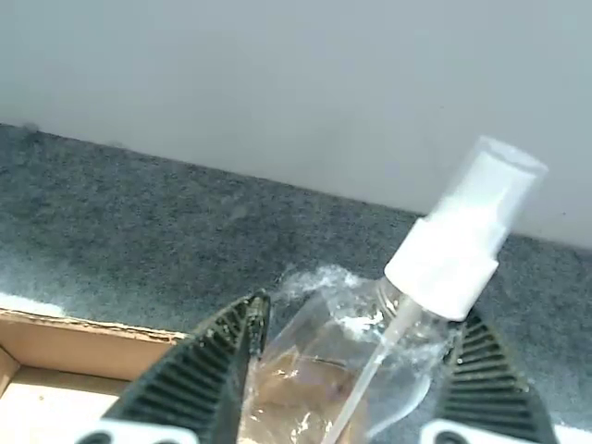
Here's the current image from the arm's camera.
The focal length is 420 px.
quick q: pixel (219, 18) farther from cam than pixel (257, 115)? no
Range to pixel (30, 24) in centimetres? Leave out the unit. 23.2
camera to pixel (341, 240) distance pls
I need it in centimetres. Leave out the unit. 24.8
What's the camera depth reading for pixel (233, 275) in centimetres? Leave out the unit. 22.5
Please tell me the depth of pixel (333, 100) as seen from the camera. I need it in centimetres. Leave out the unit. 22.7
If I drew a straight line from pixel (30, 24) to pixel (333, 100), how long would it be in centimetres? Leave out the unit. 17.5
